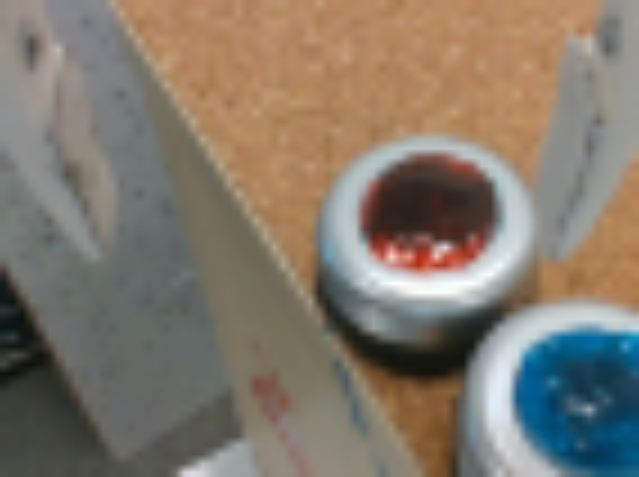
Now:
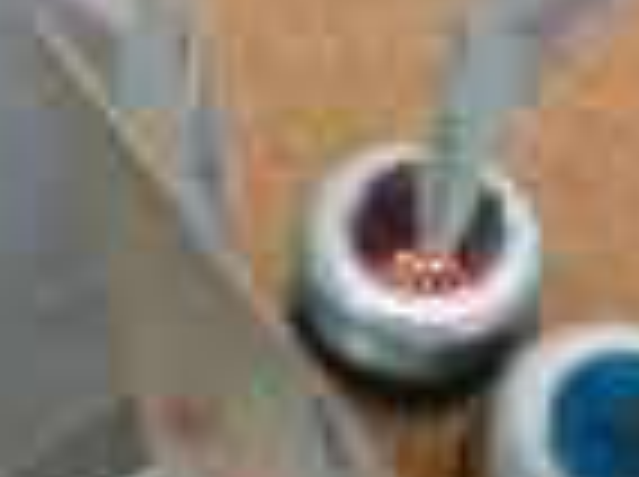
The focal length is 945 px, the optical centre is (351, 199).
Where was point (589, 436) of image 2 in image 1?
[547, 399]
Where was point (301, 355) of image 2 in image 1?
[326, 328]
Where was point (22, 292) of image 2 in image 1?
[148, 274]
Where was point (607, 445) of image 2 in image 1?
[562, 408]
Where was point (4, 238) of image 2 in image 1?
[132, 223]
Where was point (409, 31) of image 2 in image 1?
[453, 35]
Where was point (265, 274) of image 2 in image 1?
[300, 254]
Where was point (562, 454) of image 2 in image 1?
[521, 413]
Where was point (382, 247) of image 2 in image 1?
[387, 231]
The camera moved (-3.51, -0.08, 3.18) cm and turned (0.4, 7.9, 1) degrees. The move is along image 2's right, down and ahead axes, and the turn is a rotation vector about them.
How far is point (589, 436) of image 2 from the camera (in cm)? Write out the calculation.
Match in image 1: (547, 399)
Lens distortion: small
With the camera's turn undone = (547, 399) rotated by (-0.4, -7.9, -1) degrees = (418, 400)
Disparity in x = 418 − 589 = -171 px
Pixels from centre = 418 − 351 = 67 px
Depth = (focal length × move right − pixels from centre × move ahead) ÷ disparity = (945 × (-3.51) − 67 × 3.18) ÷ (-171) = (-3316.95 − 213.06) ÷ (-171) = -3530.01 ÷ (-171) = 20.6 cm
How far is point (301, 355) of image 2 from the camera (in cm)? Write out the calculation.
Match in image 1: (326, 328)
Lens distortion: small
With the camera's turn undone = (326, 328) rotated by (-0.4, -7.9, -1) degrees = (197, 338)
Disparity in x = 197 − 301 = -104 px
Pixels from centre = 197 − 351 = -154 px
Depth = (focal length × move right − pixels from centre × move ahead) ÷ disparity = (945 × (-3.51) − (-154) × 3.18) ÷ (-104) = (-3316.95 − (-489.72)) ÷ (-104) = -2827.23 ÷ (-104) = 27.2 cm
